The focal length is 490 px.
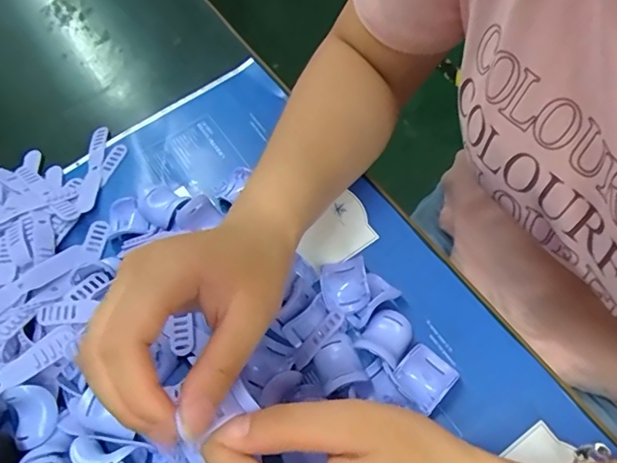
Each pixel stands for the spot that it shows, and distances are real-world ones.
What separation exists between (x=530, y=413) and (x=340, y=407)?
15.0cm

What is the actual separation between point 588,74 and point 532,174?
5.8 centimetres

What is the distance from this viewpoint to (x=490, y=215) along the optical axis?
419 millimetres

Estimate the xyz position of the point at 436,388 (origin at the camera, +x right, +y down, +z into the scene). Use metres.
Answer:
(0.077, 0.094, 0.292)

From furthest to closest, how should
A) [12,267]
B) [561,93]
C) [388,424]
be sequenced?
[12,267] > [561,93] > [388,424]

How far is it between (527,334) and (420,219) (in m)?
0.168

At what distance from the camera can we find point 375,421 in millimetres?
198

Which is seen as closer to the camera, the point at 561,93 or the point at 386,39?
the point at 561,93

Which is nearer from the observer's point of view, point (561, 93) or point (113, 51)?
point (561, 93)

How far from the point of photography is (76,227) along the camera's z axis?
1.276 feet

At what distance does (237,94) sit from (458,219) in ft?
0.760

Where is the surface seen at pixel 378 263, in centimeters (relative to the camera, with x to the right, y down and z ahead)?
(5.0, 2.3, 34.9)

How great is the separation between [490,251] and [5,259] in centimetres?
37.9

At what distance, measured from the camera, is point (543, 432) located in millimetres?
280

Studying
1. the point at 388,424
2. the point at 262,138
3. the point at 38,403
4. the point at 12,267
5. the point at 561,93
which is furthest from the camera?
the point at 262,138

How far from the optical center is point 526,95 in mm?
241

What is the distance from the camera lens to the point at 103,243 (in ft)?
1.254

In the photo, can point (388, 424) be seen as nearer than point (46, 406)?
Yes

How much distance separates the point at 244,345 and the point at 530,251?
0.877 ft

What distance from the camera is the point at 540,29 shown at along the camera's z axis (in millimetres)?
223

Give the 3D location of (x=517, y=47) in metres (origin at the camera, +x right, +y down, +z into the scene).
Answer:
(0.102, -0.089, 0.235)

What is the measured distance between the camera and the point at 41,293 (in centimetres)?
35.7

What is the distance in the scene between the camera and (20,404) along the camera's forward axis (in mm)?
305
